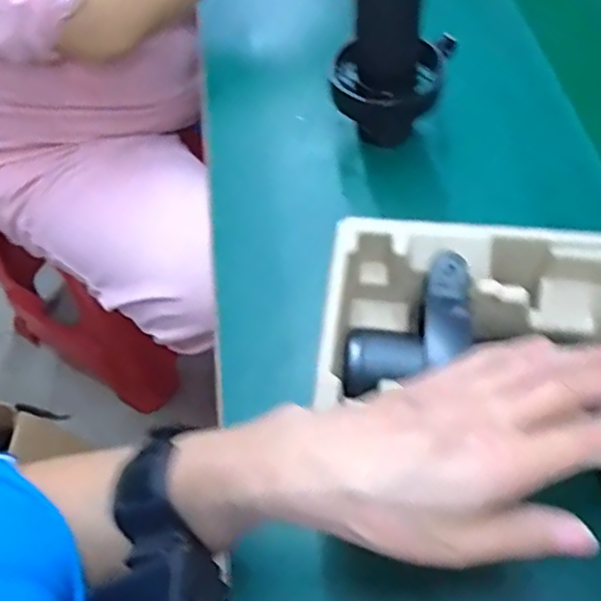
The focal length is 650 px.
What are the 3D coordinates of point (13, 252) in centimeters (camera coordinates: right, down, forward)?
(-56.8, -9.6, 130.1)

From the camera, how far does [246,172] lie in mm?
577

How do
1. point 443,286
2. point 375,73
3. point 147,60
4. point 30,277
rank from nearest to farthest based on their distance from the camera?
point 443,286
point 375,73
point 147,60
point 30,277

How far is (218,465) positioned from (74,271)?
565mm

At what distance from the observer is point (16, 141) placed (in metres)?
0.773

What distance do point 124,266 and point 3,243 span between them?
0.607 m

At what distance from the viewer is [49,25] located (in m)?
0.601

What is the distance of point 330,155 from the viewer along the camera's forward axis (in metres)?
0.591

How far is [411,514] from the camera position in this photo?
26.4cm

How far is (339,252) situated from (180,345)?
44.1 cm

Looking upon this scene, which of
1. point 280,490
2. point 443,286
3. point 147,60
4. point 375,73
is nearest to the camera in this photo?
point 280,490

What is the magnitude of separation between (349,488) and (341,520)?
14 mm

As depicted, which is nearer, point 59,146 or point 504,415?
point 504,415

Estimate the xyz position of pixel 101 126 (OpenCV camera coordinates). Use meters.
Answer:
(-0.236, -0.207, 0.775)

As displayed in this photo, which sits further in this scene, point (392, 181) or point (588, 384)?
point (392, 181)

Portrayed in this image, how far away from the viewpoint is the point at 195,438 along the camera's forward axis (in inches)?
12.47

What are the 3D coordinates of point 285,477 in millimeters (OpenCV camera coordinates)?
(-6, 74, 274)

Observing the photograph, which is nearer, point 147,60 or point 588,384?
point 588,384

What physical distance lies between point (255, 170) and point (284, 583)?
34.0 cm

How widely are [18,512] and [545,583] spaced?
13.01 inches

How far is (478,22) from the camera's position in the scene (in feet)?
2.136

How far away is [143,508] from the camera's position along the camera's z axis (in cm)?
30.3

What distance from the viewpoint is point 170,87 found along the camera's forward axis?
0.775 metres
